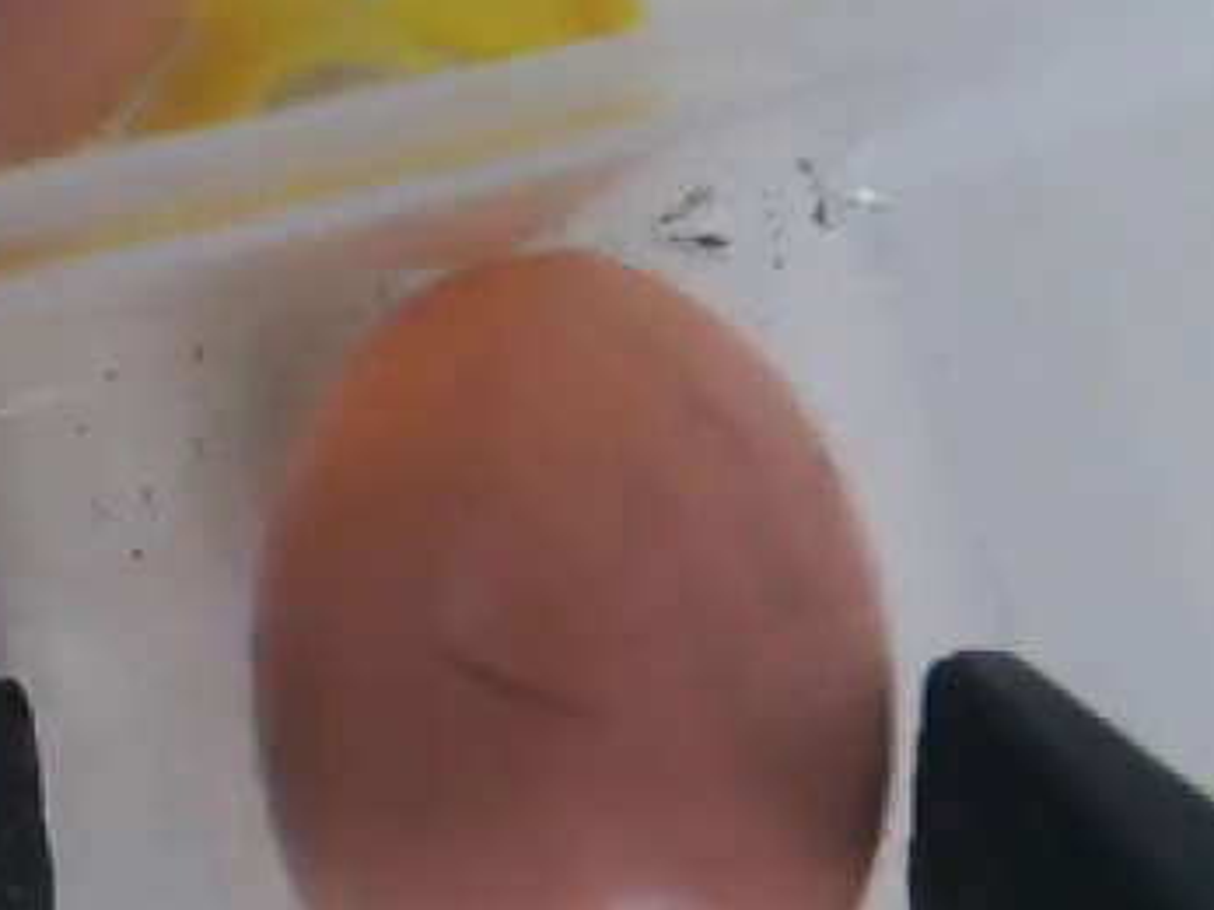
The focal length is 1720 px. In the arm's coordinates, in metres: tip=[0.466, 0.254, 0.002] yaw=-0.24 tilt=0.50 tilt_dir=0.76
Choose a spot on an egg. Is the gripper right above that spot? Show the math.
Egg: at (568, 677)
Spot straight below the gripper: (472, 798)
Offset right in the picture: about -0.002 m
Offset up in the picture: about 0.012 m
Picture right, in the arm's axes = (cos(yaw), sin(yaw)) = (cos(-0.24), sin(-0.24)) = (0.971, -0.238)
Picture up, in the arm's axes = (-sin(yaw), cos(yaw)) = (0.238, 0.971)
Move = offset right * picture right + offset up * picture up = -0.002 * (0.971, -0.238) + 0.012 * (0.238, 0.971) = (0.001, 0.012) m
Goal = tip + move = (0.466, 0.254) + (0.001, 0.012) = (0.467, 0.266) m
Distance to move = sqrt(0.001^2 + 0.012^2) = 0.012 m
Lined up (within 0.02 m)? 0.012 < 0.02, so yes
